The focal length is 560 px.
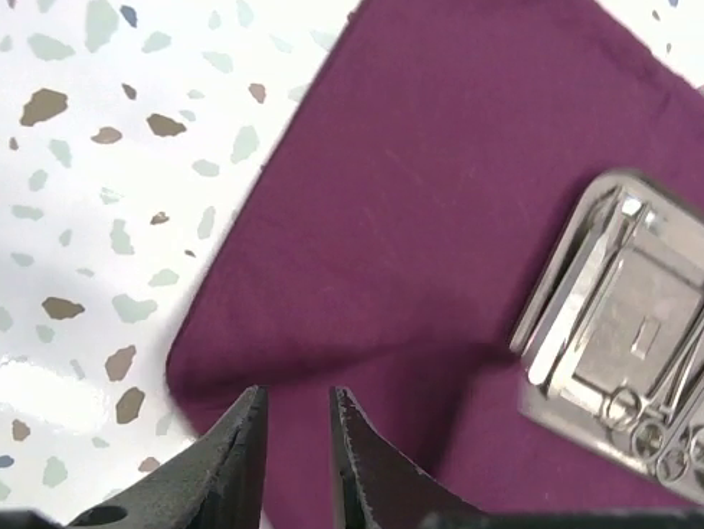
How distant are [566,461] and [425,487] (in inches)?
12.38

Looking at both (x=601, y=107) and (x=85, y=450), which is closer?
(x=85, y=450)

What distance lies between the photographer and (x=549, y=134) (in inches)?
13.70

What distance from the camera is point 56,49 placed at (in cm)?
27.7

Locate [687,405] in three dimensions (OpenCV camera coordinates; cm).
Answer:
(22.5, 9.5, 37.6)

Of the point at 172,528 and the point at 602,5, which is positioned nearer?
the point at 172,528

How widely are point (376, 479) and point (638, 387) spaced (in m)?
0.338

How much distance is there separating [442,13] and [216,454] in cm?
30.2

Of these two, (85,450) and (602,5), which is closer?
(85,450)

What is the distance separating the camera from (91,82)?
281 mm

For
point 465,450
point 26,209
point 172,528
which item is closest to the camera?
point 172,528

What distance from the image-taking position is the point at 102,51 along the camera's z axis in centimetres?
28.2

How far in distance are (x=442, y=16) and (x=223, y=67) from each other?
0.128 metres

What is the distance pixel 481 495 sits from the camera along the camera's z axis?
0.339m

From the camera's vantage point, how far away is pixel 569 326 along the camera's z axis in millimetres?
348

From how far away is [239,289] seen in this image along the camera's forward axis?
29.9 centimetres

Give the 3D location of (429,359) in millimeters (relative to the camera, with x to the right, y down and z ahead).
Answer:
(45, 56, 329)

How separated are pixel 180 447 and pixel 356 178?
0.574 ft

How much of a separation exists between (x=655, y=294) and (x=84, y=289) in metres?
0.345

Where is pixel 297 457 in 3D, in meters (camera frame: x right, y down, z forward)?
(-0.031, 0.108, 0.308)

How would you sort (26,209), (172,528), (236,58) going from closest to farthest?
(172,528) → (26,209) → (236,58)

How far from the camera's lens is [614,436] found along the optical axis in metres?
0.359

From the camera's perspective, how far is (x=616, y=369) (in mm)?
361
